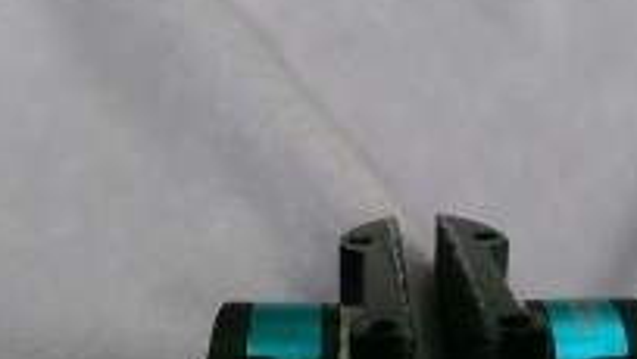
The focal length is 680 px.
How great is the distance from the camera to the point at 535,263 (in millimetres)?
147

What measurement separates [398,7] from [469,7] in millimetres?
20

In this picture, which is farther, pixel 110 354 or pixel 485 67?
pixel 485 67

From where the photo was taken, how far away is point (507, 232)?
0.152m

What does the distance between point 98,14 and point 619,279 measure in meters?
0.149

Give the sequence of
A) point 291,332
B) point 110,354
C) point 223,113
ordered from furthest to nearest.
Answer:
point 223,113, point 110,354, point 291,332

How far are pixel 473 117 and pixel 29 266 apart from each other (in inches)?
4.52

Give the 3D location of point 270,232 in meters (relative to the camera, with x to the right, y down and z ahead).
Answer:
(-0.011, 0.012, 0.155)

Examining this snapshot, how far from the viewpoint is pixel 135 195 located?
0.562ft

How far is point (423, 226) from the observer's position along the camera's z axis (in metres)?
0.155

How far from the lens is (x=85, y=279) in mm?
159

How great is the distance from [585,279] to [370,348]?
0.083 metres

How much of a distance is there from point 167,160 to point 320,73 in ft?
0.161

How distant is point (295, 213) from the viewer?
154 mm

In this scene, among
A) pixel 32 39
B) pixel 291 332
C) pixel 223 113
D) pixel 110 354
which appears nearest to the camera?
pixel 291 332

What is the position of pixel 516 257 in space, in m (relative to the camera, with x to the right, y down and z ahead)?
(0.044, 0.017, 0.148)

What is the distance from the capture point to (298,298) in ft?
0.464

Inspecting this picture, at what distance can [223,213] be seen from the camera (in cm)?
16.2

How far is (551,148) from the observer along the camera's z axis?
0.164 m

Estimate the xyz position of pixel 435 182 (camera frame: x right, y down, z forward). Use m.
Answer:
(0.028, 0.001, 0.163)

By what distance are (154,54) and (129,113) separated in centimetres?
1.7

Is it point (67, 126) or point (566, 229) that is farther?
point (67, 126)
